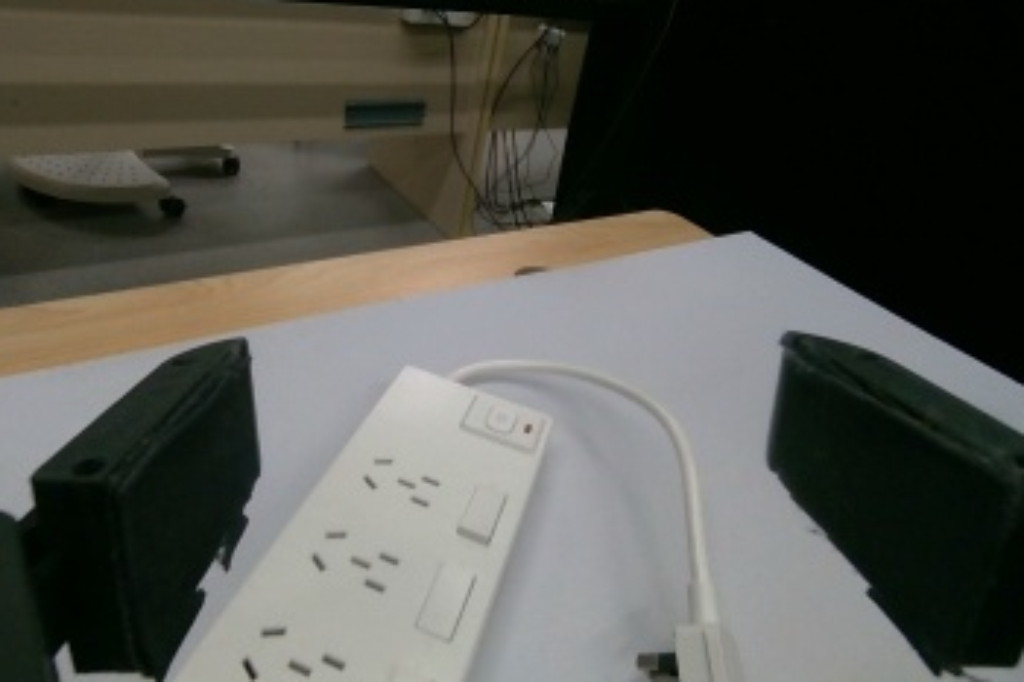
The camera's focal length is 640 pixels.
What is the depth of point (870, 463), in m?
0.078
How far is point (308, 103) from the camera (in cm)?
141.6
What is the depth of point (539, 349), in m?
0.413
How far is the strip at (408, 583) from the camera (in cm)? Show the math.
Physical size ≈ 8.5 cm
Edges: (302, 506), (477, 634)
Size in pixels = √((477 − 302)² + (634 − 506)²) = 217 px
Depth = focal length × physical size / size in pixels = 640 × 8.5 / 217 = 25.1 cm
